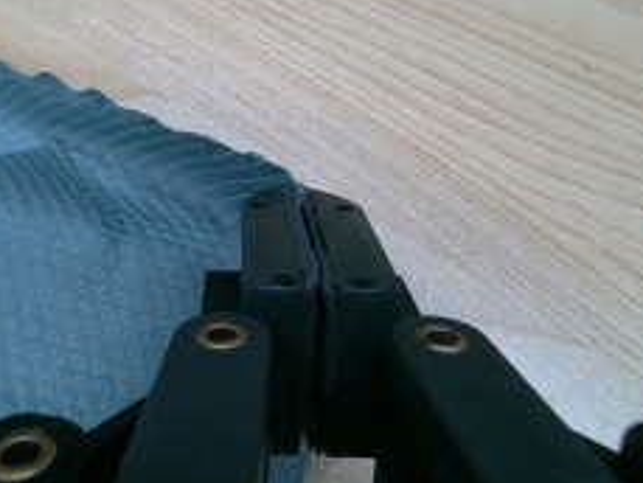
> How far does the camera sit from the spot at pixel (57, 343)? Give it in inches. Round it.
Maybe 4 in.
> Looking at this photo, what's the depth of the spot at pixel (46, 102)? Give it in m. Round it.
Somewhere near 0.13 m.
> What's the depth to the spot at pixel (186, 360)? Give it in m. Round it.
0.07 m or so.
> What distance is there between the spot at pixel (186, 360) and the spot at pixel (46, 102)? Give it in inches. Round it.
It comes to 3 in.
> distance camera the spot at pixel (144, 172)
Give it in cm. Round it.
Approximately 12 cm.
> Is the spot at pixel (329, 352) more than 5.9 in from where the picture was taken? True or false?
false
